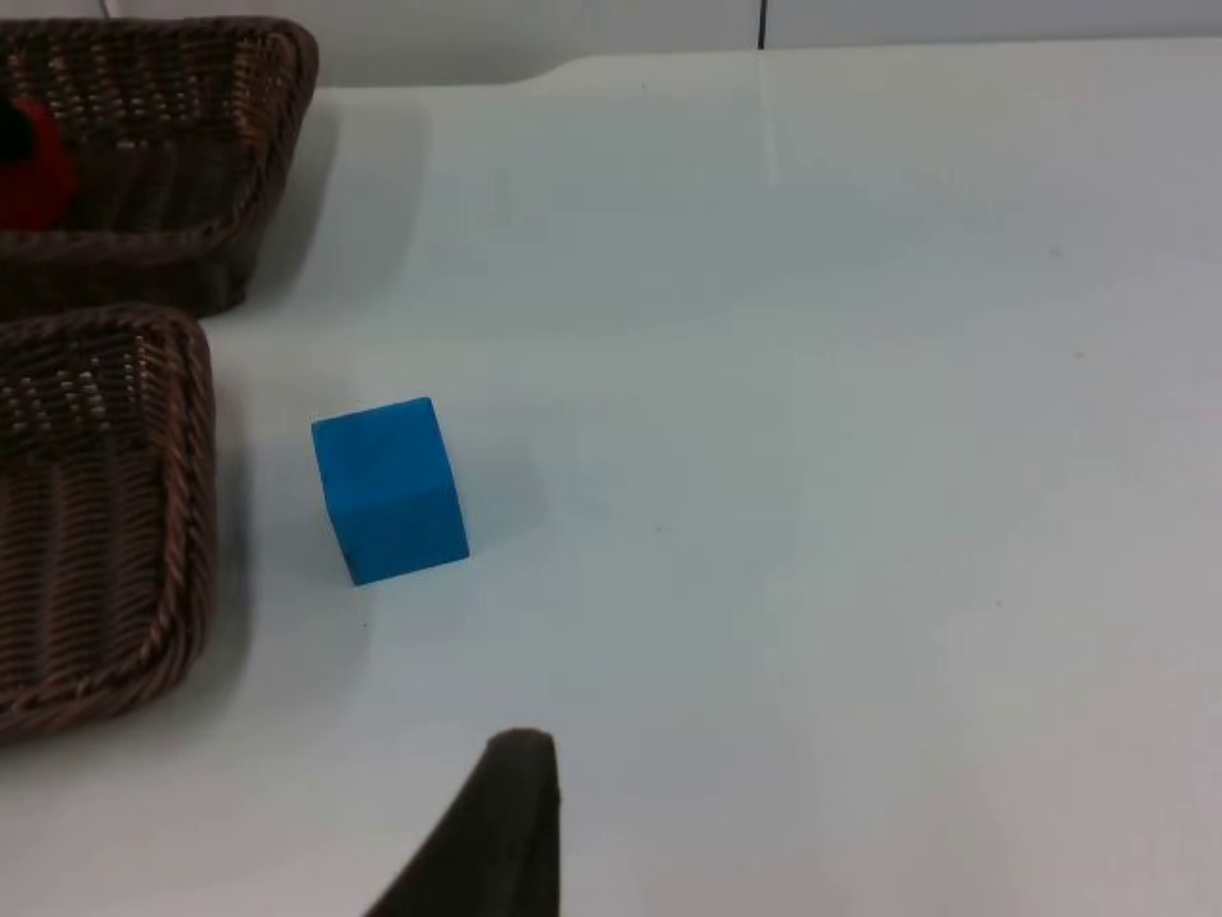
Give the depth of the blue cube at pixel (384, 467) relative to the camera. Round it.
45 cm

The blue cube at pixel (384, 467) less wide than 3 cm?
no

